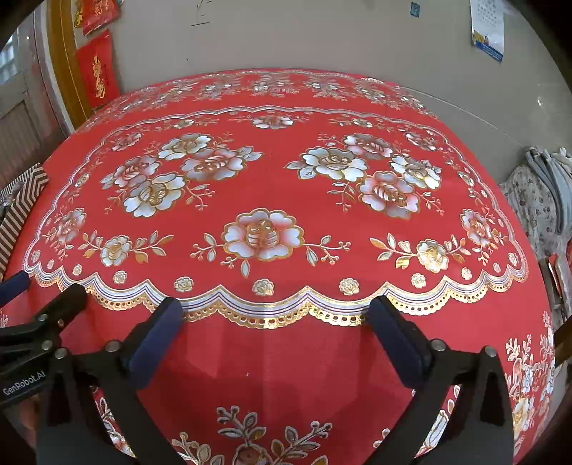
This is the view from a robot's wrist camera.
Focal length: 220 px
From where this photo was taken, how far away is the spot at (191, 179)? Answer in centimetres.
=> 17.7 centimetres or so.
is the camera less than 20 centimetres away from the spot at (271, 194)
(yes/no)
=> yes
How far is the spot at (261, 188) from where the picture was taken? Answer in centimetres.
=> Looks like 16.8 centimetres.
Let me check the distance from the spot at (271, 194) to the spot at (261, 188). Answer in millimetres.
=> I get 10 millimetres.
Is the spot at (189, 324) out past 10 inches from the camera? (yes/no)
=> no
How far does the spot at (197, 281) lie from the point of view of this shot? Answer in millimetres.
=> The depth is 123 millimetres.
